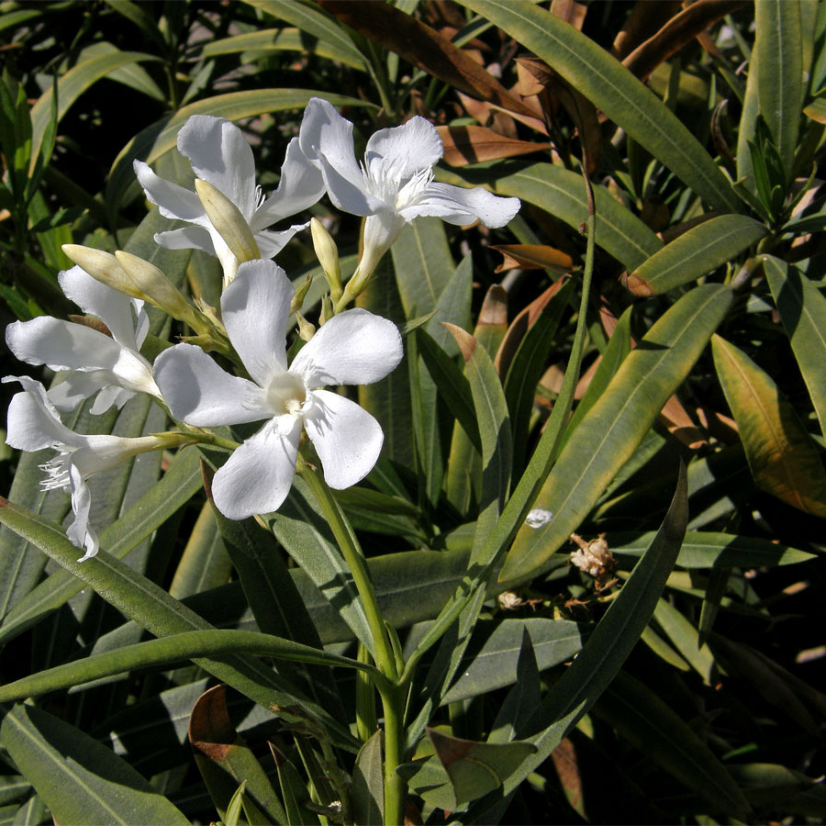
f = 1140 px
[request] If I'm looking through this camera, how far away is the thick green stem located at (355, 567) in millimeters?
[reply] approximately 233 millimetres
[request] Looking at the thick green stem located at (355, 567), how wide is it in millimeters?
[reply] approximately 3 millimetres
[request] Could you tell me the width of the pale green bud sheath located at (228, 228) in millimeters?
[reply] approximately 6 millimetres
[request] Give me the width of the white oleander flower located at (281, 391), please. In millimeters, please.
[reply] approximately 46 millimetres
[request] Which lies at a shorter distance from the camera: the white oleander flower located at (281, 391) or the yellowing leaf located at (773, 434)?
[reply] the white oleander flower
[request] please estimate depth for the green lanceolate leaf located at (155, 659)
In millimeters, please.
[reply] approximately 201 millimetres
